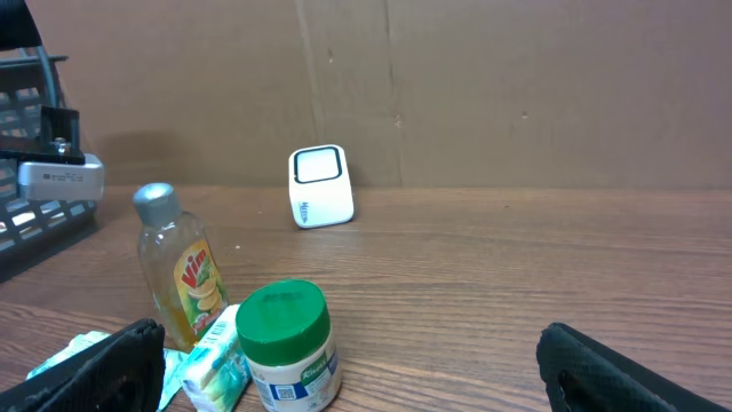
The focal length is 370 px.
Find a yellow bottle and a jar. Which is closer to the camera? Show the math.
Yellow bottle: at (174, 251), depth ~ 30.2 cm
Jar: at (283, 318), depth ~ 26.0 cm
Compare the depths: 26.0 < 30.2
Closer to the camera: jar
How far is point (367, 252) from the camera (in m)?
0.477
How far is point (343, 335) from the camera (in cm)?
35.1
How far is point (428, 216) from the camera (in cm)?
54.4
